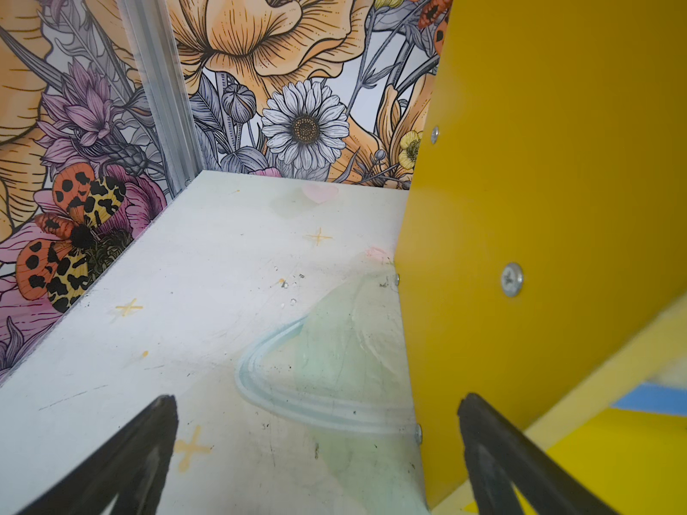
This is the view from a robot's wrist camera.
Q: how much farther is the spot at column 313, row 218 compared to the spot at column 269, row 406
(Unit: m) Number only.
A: 0.161
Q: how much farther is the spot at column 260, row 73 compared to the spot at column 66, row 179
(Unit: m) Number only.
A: 0.107
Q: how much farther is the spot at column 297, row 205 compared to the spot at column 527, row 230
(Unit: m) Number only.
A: 0.281
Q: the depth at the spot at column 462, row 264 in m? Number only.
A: 0.145
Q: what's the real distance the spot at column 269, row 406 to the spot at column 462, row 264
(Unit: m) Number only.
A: 0.153
